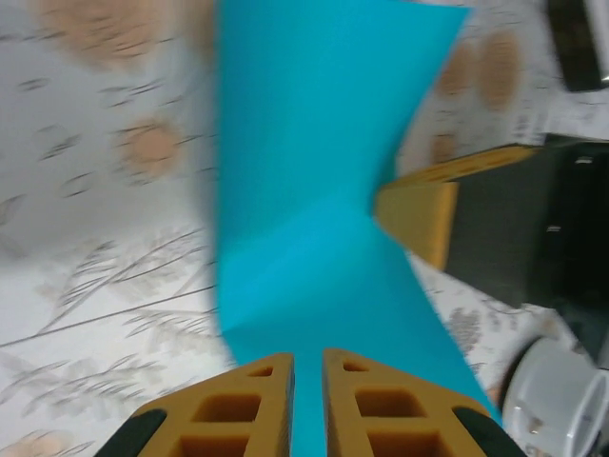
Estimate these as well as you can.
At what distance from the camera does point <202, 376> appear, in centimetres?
about 14.5 centimetres
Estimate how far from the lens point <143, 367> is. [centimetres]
about 13.1 centimetres
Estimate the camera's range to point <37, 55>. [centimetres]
about 9.6 centimetres
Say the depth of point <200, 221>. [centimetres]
about 13.0 centimetres
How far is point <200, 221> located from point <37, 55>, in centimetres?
about 6.3 centimetres
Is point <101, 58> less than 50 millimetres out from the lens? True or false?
false
